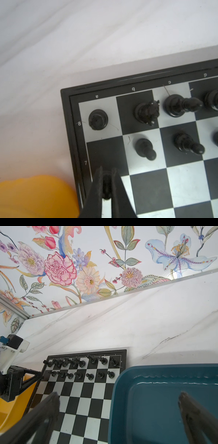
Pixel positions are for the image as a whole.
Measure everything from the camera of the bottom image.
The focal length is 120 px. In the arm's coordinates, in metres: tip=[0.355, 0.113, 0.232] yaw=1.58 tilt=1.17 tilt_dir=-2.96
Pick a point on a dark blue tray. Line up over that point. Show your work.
Dark blue tray: at (174, 366)
Where the gripper would land: (156, 419)
Gap right in the image ≈ 0.058 m
Gap up in the image ≈ 0.073 m
Image right, in the arm's axes = (cos(yaw), sin(yaw)) = (cos(1.58), sin(1.58)) = (-0.009, 1.000)
Image up, in the arm's axes = (-sin(yaw), cos(yaw)) = (-1.000, -0.009)
Move = gap right × image right + gap up × image up = 0.058 × (-0.009, 1.000) + 0.073 × (-1.000, -0.009) = (-0.074, 0.057) m
Goal = tip + move = (0.355, 0.113) + (-0.074, 0.057) = (0.281, 0.170) m
Distance to move = √((-0.074)² + 0.057²) = 0.093 m
Lined up before moving (within 0.02 m)? 0.093 ≥ 0.02, so no
